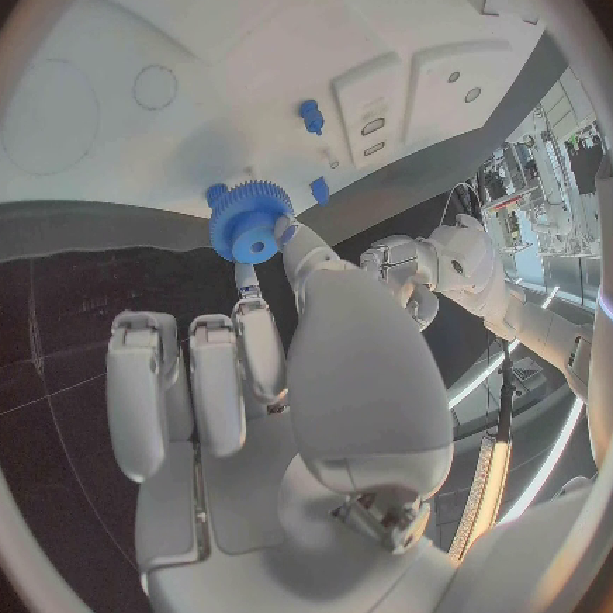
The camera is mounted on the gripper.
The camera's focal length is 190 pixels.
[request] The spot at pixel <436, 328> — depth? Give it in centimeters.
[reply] Approximately 108.3 centimeters.
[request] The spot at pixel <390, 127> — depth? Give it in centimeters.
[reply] 15.0 centimeters, roughly.
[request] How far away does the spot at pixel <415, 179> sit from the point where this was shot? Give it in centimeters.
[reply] About 32.6 centimeters.
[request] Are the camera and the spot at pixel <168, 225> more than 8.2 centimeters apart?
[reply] yes
